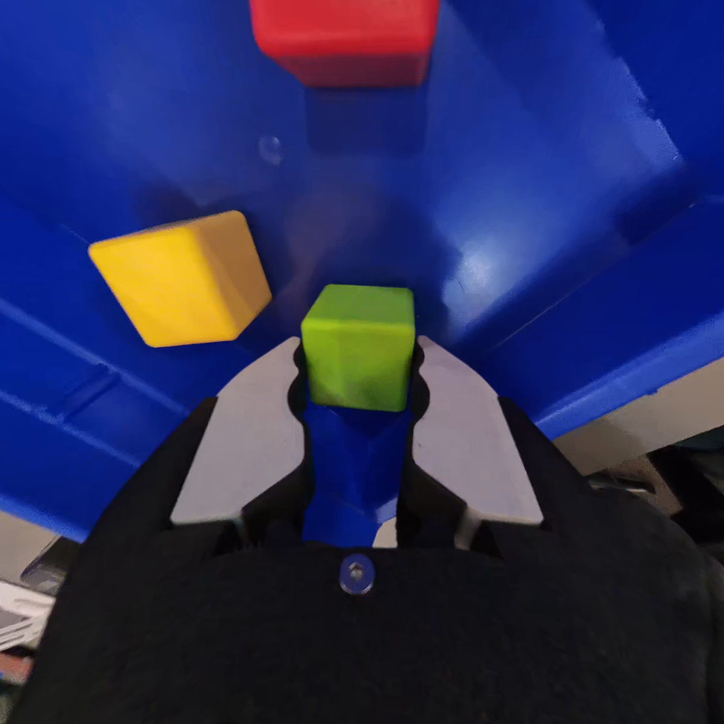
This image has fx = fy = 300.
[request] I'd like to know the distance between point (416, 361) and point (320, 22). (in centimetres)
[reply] Approximately 9.8 cm.
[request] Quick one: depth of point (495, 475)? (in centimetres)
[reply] Approximately 6.9 cm.
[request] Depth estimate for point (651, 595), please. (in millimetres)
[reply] Approximately 192 mm.
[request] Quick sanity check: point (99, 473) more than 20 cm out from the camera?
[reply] No.
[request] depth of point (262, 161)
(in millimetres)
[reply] Approximately 120 mm.
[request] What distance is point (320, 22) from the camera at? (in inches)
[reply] Approximately 2.6 in.
